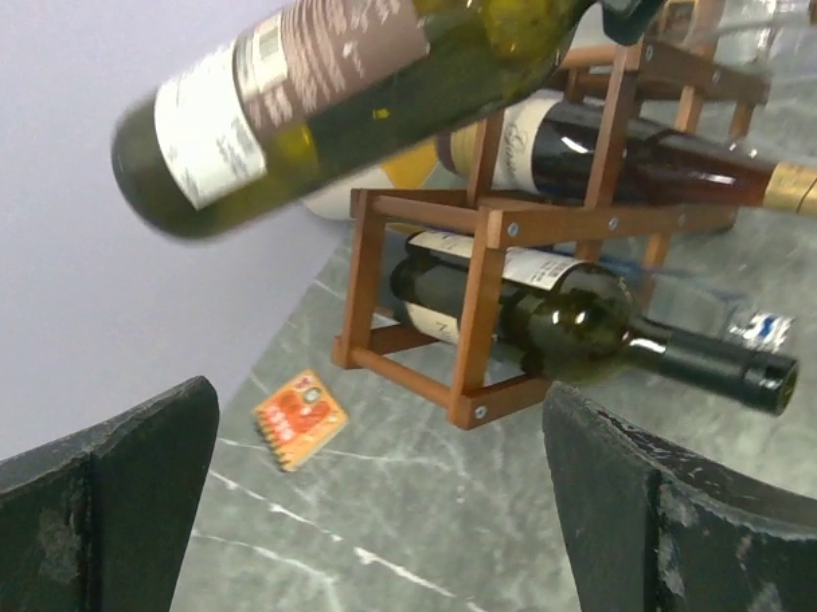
Prompt: Is the dark bottle at (681,168) positioned to the left or right of the gripper in this frame?
Response: Right

Prompt: From where this photo was taken, how far away is the olive-green wine bottle at (354,74)?
Response: 21.5cm

Prompt: How far forward, along the gripper's axis, is the wine rack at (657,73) from the tips of the jaws?
Response: 27.4cm

Prompt: How far forward of the tool tip is the dark bottle at (681,168), along the tool axis?
Response: 24.7cm

Prompt: Gripper aimed at the olive-green wine bottle at (354,74), within 5cm? Return a boolean.
Response: True

